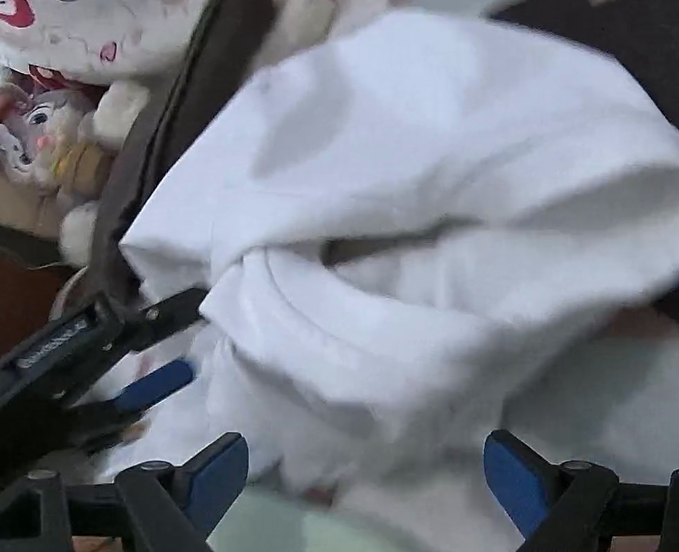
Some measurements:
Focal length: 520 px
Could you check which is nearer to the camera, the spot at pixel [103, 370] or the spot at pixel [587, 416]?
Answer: The spot at pixel [587, 416].
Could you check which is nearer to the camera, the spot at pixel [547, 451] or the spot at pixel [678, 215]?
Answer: The spot at pixel [678, 215].
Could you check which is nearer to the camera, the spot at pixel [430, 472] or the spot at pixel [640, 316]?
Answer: The spot at pixel [640, 316].
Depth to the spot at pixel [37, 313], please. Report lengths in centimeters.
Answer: Around 72.4 cm.
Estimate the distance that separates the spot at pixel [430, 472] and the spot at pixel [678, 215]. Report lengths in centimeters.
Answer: Around 14.1 cm.
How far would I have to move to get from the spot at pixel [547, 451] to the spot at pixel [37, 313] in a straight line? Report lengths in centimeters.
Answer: Around 78.5 cm.
